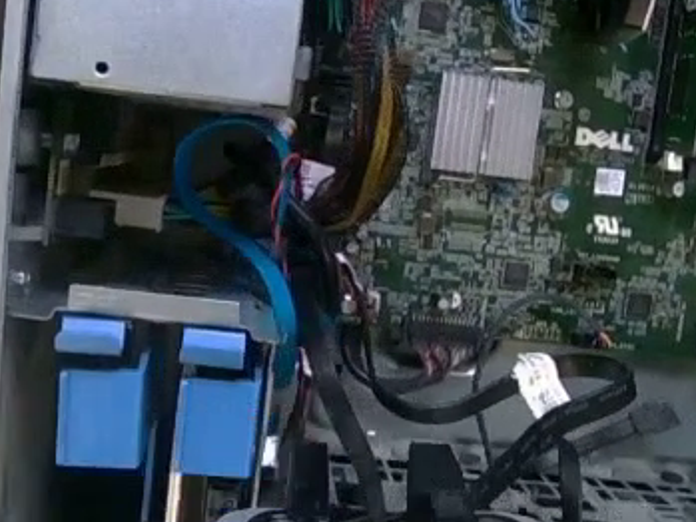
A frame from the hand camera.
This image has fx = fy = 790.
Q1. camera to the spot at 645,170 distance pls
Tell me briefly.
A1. Somewhere near 34.9 centimeters.

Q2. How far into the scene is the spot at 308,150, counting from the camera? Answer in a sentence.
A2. It's 32.3 centimeters away.

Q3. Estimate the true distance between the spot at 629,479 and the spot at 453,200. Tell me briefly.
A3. 15.6 centimeters or so.

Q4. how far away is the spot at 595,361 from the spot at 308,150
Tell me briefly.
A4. Best guess: 15.8 centimeters.

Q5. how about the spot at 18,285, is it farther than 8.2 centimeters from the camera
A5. yep

